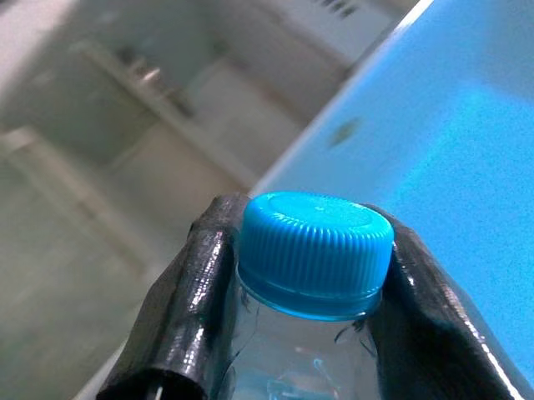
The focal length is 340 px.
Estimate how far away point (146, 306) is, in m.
0.06
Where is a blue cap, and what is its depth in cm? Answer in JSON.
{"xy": [315, 250], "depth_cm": 5.8}
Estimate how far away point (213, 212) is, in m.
0.08
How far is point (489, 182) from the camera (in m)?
0.17
